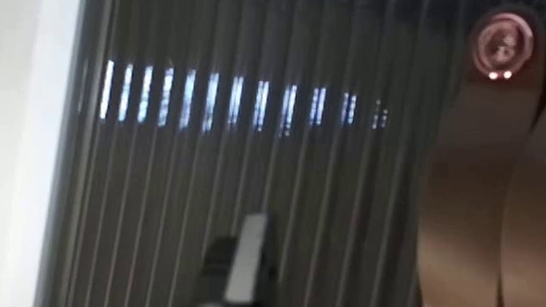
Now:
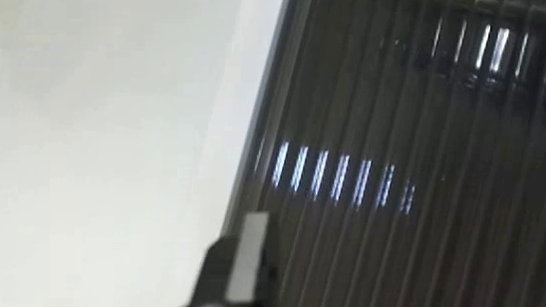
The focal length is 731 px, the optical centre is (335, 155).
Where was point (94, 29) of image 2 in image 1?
out of view
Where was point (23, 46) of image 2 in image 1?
out of view
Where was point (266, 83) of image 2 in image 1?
[87, 13]
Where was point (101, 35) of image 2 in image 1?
out of view
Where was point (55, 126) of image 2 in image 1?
out of view
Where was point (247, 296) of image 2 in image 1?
on the gripper
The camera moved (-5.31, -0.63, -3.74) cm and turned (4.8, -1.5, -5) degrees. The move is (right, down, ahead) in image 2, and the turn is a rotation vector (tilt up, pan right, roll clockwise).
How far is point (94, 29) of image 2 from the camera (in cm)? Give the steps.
In image 1: out of view, so can't triangulate
Depth by eye: about 98.6 cm
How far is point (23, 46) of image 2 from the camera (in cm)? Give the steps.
In image 1: out of view, so can't triangulate
Depth by eye: about 112.1 cm
